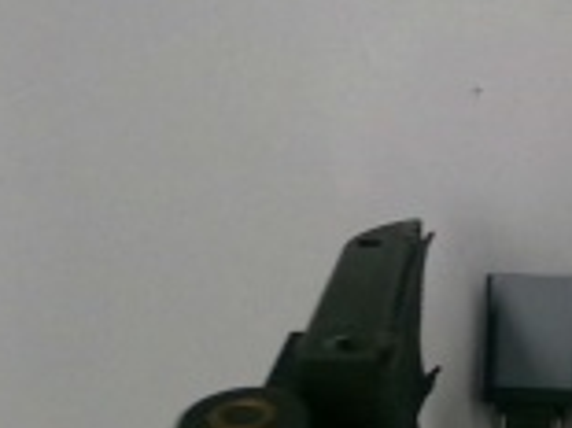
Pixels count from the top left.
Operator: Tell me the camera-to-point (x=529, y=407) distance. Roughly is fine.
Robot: Approx. 4 inches.
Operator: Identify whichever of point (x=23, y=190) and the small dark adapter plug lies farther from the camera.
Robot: Point (x=23, y=190).
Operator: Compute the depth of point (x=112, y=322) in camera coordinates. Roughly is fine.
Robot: Approx. 5 inches.
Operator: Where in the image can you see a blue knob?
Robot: Not in this picture.
